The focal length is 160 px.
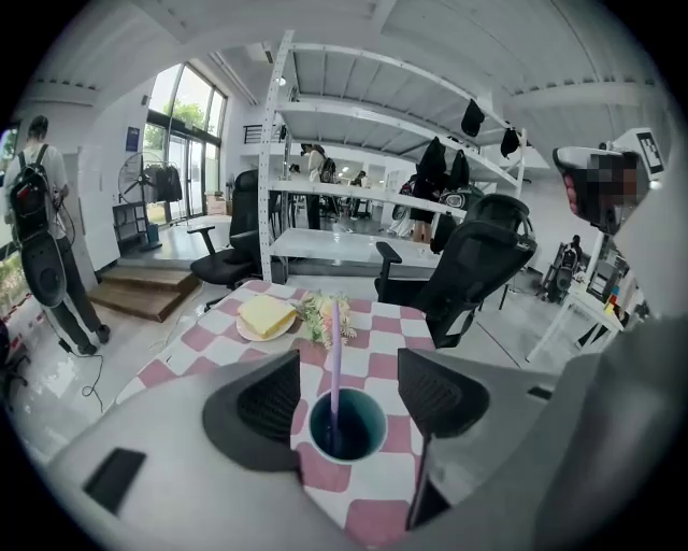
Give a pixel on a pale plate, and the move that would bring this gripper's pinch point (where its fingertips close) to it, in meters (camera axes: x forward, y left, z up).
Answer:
(256,338), offset (0.212, 0.213, -0.096)

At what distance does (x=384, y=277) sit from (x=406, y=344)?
50.6 cm

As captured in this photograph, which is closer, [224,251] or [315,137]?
[315,137]

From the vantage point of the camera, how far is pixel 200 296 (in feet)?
4.206

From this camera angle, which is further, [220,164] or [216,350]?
[220,164]

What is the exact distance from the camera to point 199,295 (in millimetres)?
1292

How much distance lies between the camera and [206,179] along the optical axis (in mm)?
3597

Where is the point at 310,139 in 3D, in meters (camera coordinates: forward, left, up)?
(1.075, 0.299, 1.076)

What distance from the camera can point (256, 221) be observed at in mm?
1186

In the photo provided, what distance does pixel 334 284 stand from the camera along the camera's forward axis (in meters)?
1.564

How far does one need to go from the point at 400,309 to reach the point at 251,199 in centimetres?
136.9

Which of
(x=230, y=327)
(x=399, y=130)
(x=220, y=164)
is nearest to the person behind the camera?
(x=230, y=327)

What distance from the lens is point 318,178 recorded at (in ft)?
6.711

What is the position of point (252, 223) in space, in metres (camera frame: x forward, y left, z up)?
(1.191, 0.782, 0.404)

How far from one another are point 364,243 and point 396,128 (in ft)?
2.598

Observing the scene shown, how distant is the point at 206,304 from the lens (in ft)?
3.661

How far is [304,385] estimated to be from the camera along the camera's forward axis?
10.01 inches

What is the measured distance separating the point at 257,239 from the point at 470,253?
1113mm

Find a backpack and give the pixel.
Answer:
[48, 237]
